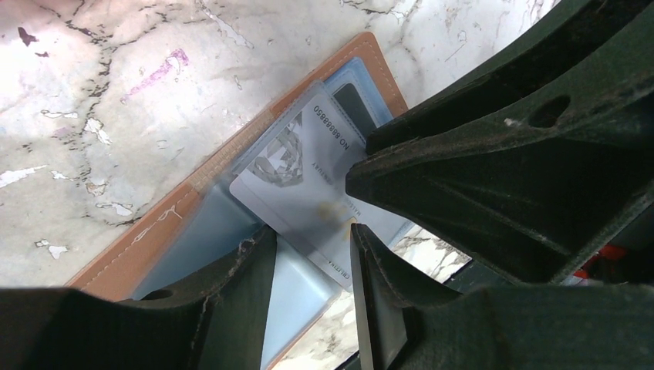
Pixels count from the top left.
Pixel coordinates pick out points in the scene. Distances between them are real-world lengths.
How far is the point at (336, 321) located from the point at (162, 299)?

14.8 cm

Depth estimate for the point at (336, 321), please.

19.9 cm

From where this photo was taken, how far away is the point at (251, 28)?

12.4 cm

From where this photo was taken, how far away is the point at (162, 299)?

6.6 cm

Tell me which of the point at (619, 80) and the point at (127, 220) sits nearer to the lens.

the point at (619, 80)

